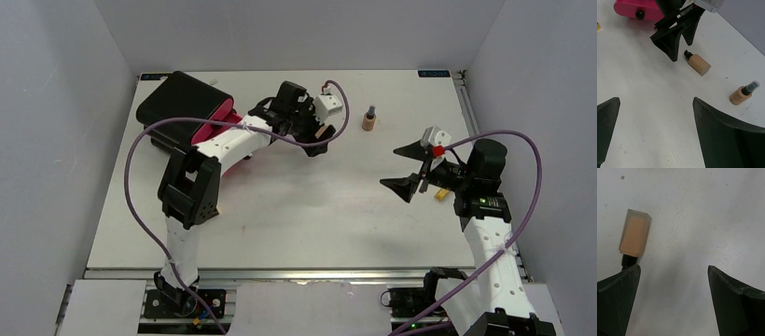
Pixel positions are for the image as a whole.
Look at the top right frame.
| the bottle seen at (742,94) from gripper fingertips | 31.3 centimetres |
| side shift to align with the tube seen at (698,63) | Right 12.3 centimetres |
